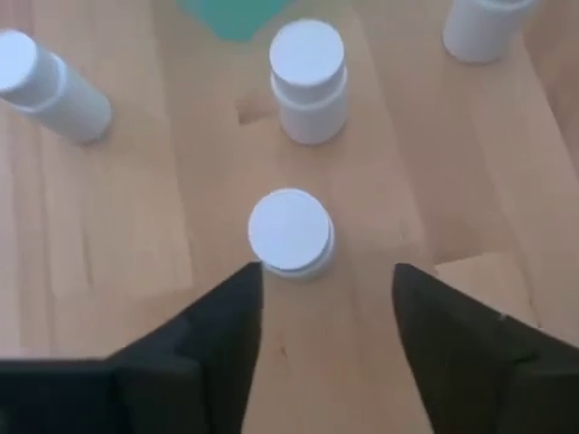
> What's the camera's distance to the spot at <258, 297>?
99 mm.
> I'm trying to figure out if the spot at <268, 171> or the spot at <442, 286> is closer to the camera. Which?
The spot at <442, 286>.
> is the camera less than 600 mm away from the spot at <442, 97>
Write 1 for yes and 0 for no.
1
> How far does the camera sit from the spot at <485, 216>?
227 mm.
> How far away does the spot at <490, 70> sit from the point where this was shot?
249 mm.
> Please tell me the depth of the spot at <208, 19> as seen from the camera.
282 mm.
